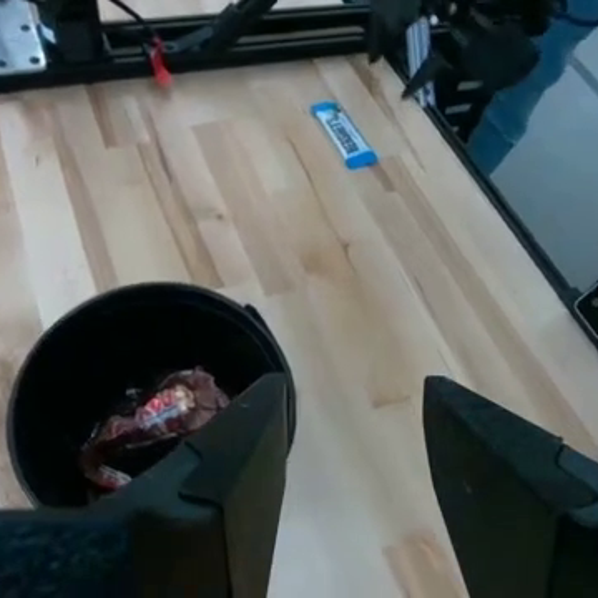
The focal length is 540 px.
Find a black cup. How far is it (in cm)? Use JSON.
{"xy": [158, 329], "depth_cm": 34.4}
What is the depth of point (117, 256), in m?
0.457
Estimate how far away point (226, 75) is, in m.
0.606
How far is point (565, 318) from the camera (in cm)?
51.4
